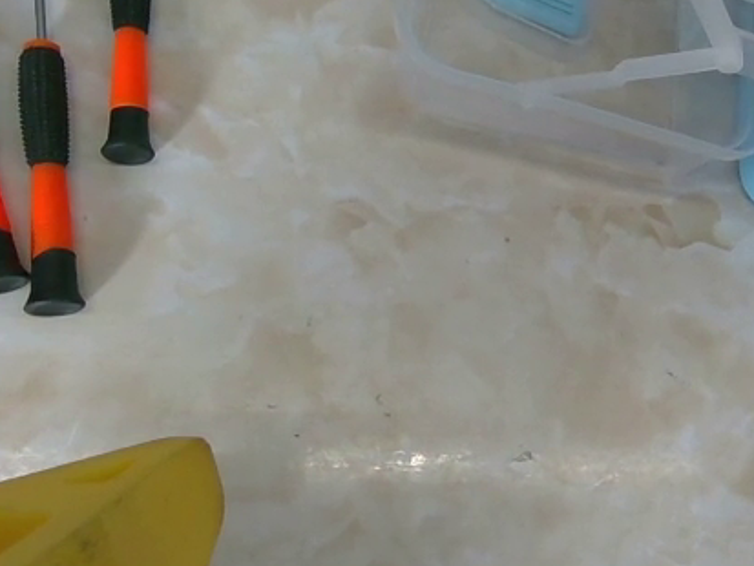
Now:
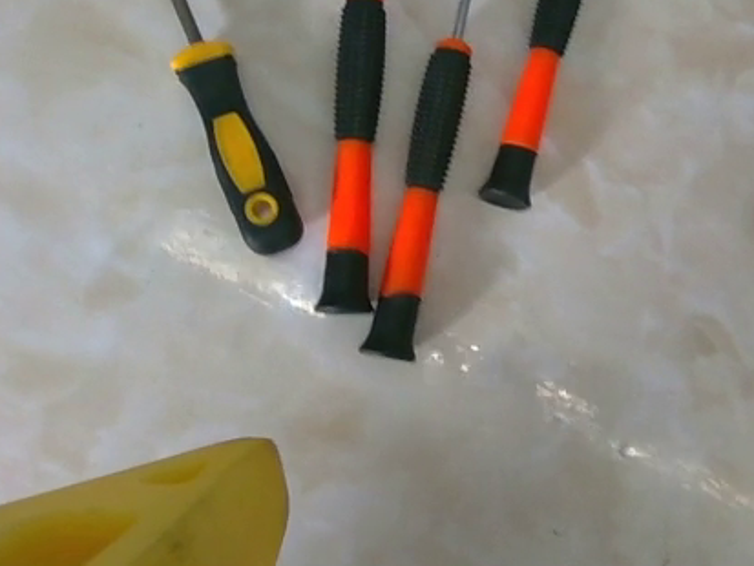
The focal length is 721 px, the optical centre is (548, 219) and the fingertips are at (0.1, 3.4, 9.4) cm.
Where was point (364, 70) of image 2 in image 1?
out of view
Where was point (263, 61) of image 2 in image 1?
out of view
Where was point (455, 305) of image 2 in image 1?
[115, 255]
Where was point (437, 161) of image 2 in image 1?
[52, 139]
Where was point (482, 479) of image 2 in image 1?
[187, 385]
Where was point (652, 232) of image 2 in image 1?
[279, 148]
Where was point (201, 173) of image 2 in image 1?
out of view
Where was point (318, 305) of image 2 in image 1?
out of view
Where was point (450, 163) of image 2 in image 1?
[69, 141]
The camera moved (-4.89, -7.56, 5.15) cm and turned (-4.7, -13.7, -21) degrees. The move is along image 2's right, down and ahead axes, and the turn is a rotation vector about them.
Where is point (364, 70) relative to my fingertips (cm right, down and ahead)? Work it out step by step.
Match in image 1: out of view, so can't triangulate
Depth by eye ≈ 20.3 cm
Right of the camera = (x - centre x) × depth / focal length = (364 - 548) × 20.3 / 721 = -5.2 cm
Down from the camera = (y - centre y) × depth / focal length = (70 - 219) × 20.3 / 721 = -4.2 cm
From the fingertips = (right, down, depth) - fingertips = (-5.2, -4.2, 20.3) - (0.1, 3.4, 9.4) = (-5.3, -7.6, 10.9) cm
Between the fingers? no
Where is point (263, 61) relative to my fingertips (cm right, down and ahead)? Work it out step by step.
Match in image 1: out of view, so can't triangulate
Depth by eye ≈ 20.8 cm
Right of the camera = (x - centre x) × depth / focal length = (263 - 548) × 20.8 / 721 = -8.2 cm
Down from the camera = (y - centre y) × depth / focal length = (61 - 219) × 20.8 / 721 = -4.6 cm
From the fingertips = (right, down, depth) - fingertips = (-8.2, -4.6, 20.8) - (0.1, 3.4, 9.4) = (-8.3, -8.0, 11.4) cm
Between the fingers? no
